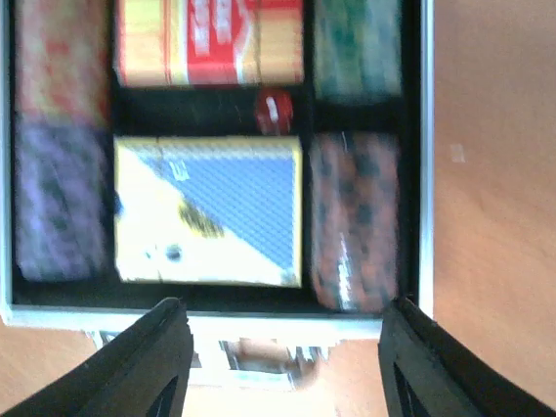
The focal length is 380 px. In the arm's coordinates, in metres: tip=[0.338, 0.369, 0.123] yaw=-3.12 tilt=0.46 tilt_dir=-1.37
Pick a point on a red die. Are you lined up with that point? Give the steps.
Red die: at (275, 109)
Going straight down, the gripper lands at: (301, 255)
Gap right in the picture ≈ -0.014 m
Gap up in the picture ≈ 0.069 m
Picture right, in the arm's axes = (cos(yaw), sin(yaw)) = (cos(-3.12), sin(-3.12)) = (-1.000, -0.022)
Picture up, in the arm's axes = (-sin(yaw), cos(yaw)) = (0.022, -1.000)
Move = gap right × picture right + gap up × picture up = -0.014 × (-1.000, -0.022) + 0.069 × (0.022, -1.000) = (0.016, -0.069) m
Goal = tip + move = (0.338, 0.369) + (0.016, -0.069) = (0.354, 0.300) m
Length of the move = √(0.016² + (-0.069)²) = 0.071 m
Lined up (within 0.02 m)? 0.071 ≥ 0.02, so no
